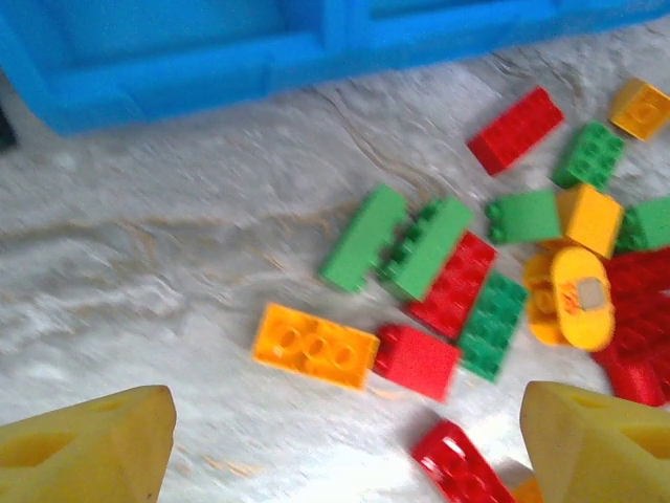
### If the red brick at [417, 361] were shoved sideways into the orange brick at [313, 347], which side of the red brick at [417, 361] would take the hit, right or left, as the camera sees it?
(a) right
(b) left
(b)

### If this photo were turned upside down, would the orange brick at [313, 347] show up to the right or left of the red brick at [417, 361]?
(a) left
(b) right
(b)

